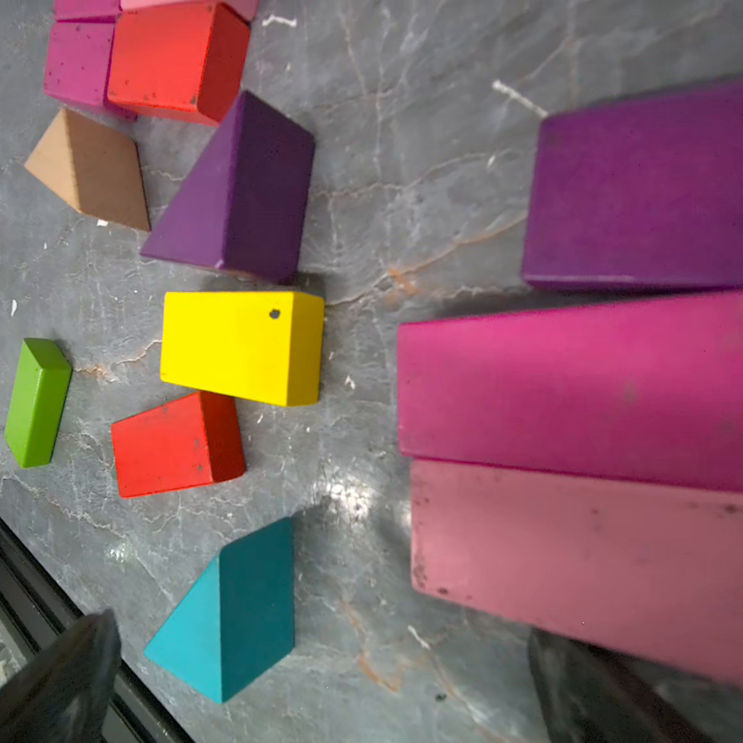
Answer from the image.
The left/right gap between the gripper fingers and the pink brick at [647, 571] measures 0.05 meters right.
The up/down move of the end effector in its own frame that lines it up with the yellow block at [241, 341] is 0.04 meters up.
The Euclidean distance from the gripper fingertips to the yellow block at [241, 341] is 0.08 meters.
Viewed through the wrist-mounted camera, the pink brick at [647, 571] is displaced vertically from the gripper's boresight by 0.03 meters up.
